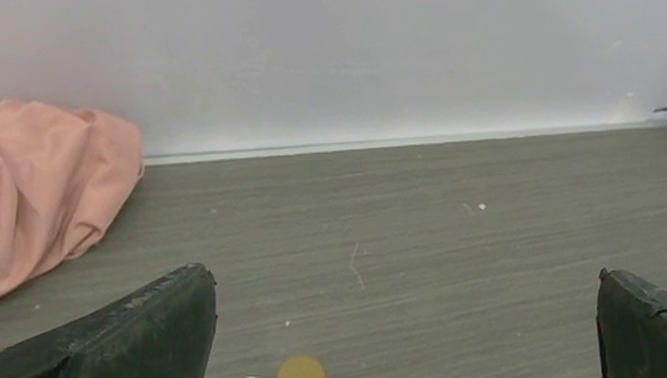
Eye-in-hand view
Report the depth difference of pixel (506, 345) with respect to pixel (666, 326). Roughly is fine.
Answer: 19 inches
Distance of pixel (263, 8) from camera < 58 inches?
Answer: yes
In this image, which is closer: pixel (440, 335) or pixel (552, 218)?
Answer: pixel (440, 335)
